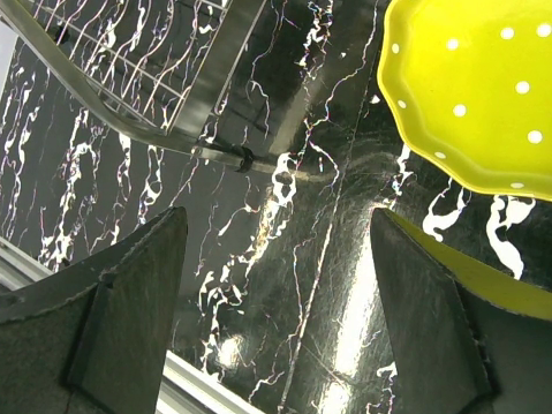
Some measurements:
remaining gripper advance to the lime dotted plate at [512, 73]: 14.0 cm
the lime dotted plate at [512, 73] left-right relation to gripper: right
